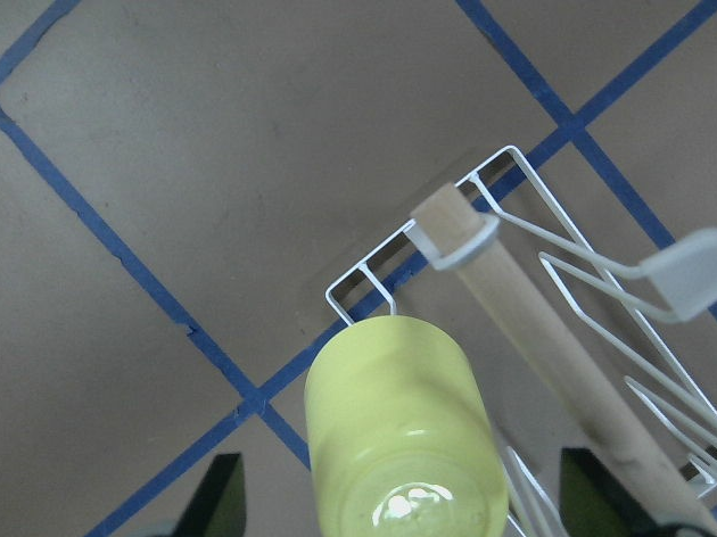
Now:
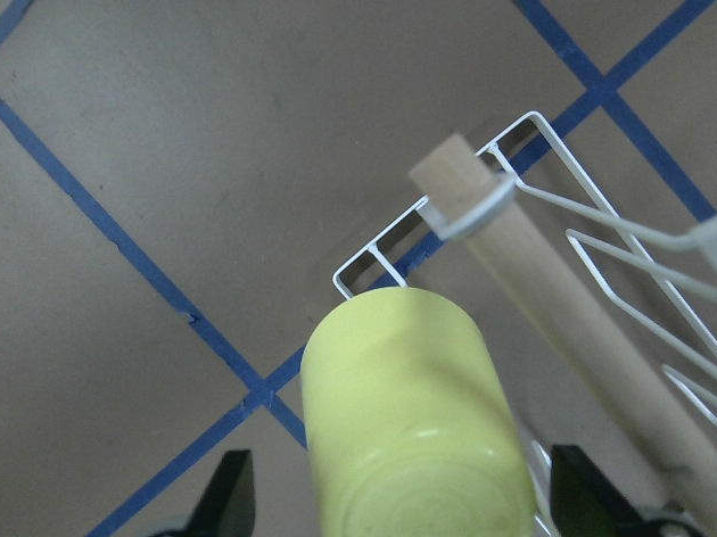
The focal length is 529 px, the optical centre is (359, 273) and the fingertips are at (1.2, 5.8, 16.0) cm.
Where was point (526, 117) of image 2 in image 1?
[504, 150]
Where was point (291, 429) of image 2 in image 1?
[283, 436]
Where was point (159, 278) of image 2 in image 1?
[160, 291]
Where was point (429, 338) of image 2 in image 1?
[419, 356]
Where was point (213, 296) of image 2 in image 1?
[211, 309]
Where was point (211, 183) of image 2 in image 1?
[212, 204]
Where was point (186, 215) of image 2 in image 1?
[187, 233]
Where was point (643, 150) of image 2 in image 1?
[609, 183]
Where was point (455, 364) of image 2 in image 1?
[441, 377]
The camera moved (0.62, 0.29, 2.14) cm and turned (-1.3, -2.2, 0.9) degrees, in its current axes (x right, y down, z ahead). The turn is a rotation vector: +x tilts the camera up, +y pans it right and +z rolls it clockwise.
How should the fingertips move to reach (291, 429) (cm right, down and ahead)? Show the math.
Match in image 1: (283, 436)
Lens distortion: small, but the parallax is too slight for a reliable depth
Depth by eye ≈ 29.9 cm
Right of the camera = (x − centre x) × depth / focal length = (291 − 359) × 29.9 / 529 = -3.8 cm
Down from the camera = (y − centre y) × depth / focal length = (429 − 273) × 29.9 / 529 = 8.8 cm
From the fingertips = (right, down, depth) − fingertips = (-3.8, 8.8, 29.9) − (1.2, 5.8, 16.0) = (-5.0, 3.0, 13.9) cm
Between the fingers? no
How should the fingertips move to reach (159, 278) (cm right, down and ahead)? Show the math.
Match in image 1: (160, 291)
Lens distortion: small
With the camera's turn undone = (160, 291) rotated by (1.3, 2.2, -0.9) degrees = (183, 282)
Disparity in x = 183 − 159 = 24 px
Pixels from centre = 183 − 359 = -176 px
Depth = (focal length × move right − pixels from centre × move ahead) / disparity = (529 × 0.62 − (-176) × 2.14) / 24 = (327.98 − (-376.64)) / 24 = 704.62 / 24 = 29.4 cm
Right of the camera = (x − centre x) × depth / focal length = (159 − 359) × 29.4 / 529 = -11.1 cm
Down from the camera = (y − centre y) × depth / focal length = (278 − 273) × 29.4 / 529 = 0.3 cm
From the fingertips = (right, down, depth) − fingertips = (-11.1, 0.3, 29.4) − (1.2, 5.8, 16.0) = (-12.3, -5.5, 13.4) cm
Between the fingers? no
